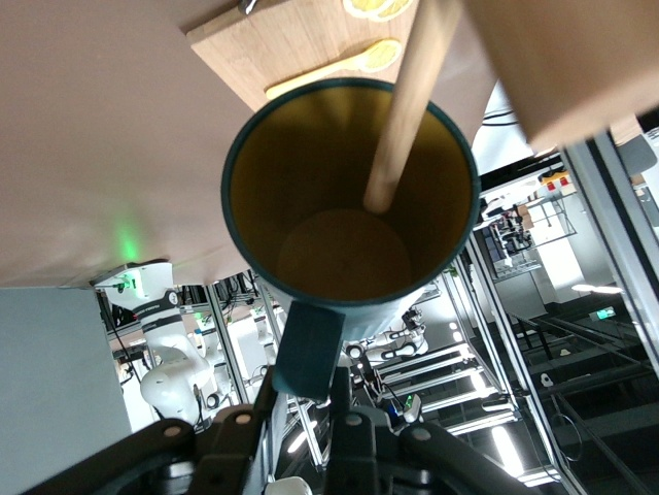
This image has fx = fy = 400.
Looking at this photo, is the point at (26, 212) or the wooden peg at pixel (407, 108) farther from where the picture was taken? The point at (26, 212).
